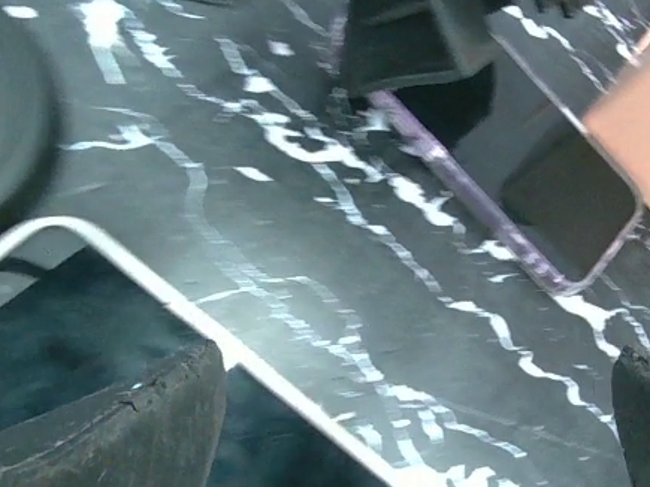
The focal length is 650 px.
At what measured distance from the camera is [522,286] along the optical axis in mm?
259

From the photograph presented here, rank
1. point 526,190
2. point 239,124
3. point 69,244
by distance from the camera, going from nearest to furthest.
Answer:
point 69,244 < point 239,124 < point 526,190

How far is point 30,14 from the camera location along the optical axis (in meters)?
0.247

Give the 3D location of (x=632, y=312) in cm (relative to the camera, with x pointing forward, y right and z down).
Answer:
(27.0, 13.7, 3.1)

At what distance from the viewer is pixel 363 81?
253 millimetres

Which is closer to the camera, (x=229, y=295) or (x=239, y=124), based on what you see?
(x=229, y=295)

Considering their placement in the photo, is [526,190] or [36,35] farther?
[526,190]

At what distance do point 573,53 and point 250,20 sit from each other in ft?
0.540

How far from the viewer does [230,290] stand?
0.226 metres

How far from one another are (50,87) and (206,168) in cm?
5.4

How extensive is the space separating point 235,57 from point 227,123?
0.030 meters

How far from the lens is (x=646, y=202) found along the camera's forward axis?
295 millimetres

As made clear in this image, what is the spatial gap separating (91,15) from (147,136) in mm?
52

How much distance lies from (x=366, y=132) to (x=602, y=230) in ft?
0.381

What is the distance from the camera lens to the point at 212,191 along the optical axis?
0.239 meters

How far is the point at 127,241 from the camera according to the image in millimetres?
224

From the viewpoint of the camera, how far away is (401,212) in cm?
25.7

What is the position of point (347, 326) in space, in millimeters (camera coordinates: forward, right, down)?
(232, 9, 30)

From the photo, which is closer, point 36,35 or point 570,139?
point 36,35

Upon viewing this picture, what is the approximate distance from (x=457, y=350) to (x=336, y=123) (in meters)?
0.103

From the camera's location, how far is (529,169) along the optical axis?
0.278 metres

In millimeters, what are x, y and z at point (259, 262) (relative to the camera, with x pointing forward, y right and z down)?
(233, -22, 7)

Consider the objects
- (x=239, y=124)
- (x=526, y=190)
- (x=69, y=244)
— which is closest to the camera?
(x=69, y=244)
